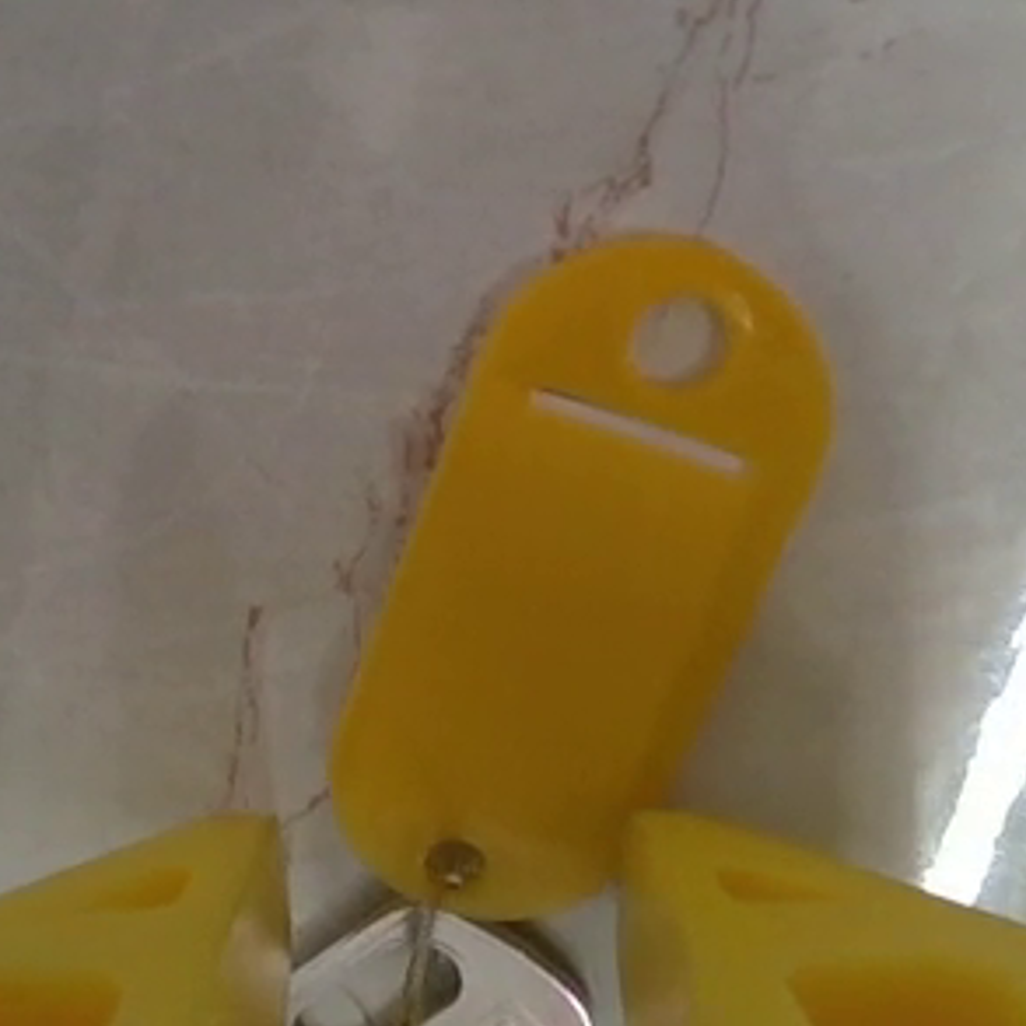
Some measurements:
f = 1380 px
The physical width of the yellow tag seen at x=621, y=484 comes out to 2 cm.
